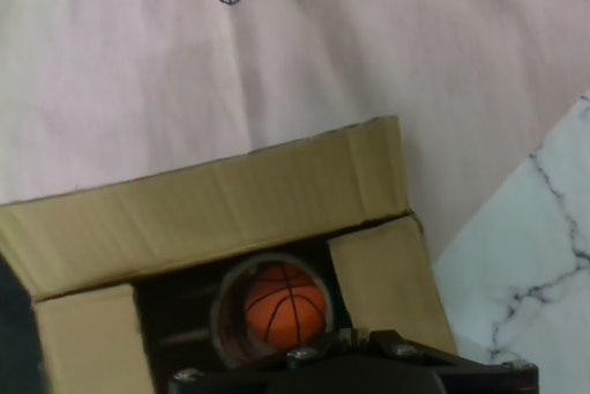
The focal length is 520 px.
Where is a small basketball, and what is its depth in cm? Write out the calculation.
Position in the image: (284, 298)
Edges: (250, 327), (317, 286)
Apparent size = √((317 - 250)² + (327 - 286)²) = 79 px
Real size ≈ 5.5 cm
Depth = focal length × real size / apparent size = 520 × 5.5 / 79 = 36.2 cm
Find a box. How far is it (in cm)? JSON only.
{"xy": [87, 243], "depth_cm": 25.5}
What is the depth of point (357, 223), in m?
0.274
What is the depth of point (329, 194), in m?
0.261
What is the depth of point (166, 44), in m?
0.413
